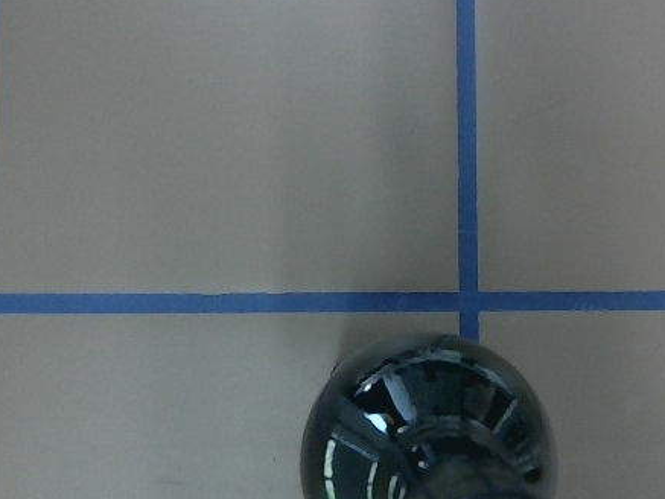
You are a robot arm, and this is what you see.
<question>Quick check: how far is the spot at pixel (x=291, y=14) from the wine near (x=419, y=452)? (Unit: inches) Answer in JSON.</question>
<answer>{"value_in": 10.7}</answer>
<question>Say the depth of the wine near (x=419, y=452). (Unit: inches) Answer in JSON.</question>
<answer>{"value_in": 6.1}</answer>
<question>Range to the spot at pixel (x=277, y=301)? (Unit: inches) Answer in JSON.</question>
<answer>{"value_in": 13.8}</answer>
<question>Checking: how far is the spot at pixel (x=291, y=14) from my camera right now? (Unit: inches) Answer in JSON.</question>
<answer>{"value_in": 14.4}</answer>
